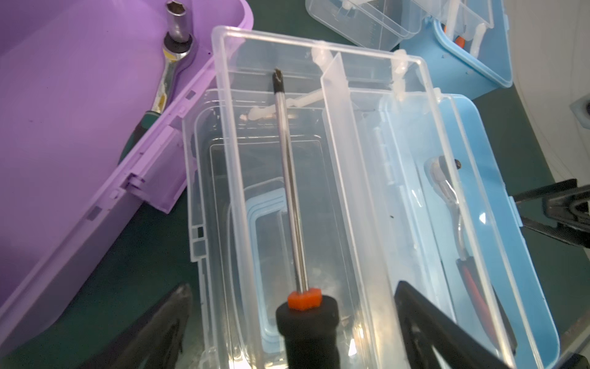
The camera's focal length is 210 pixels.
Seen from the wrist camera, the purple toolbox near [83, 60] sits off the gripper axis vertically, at 94 millimetres up.
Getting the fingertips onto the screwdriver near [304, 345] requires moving 4 millimetres right, 0 millimetres down and 18 millimetres back.
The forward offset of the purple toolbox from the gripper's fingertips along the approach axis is 137 millimetres.
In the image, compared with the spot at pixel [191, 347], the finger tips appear higher.
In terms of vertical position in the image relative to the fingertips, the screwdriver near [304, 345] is further down.
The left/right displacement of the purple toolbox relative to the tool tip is 179 millimetres left.
